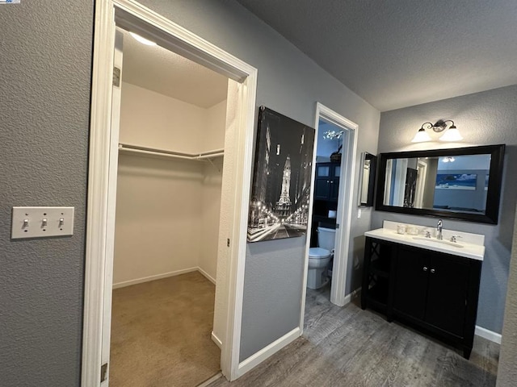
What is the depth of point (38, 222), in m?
0.793
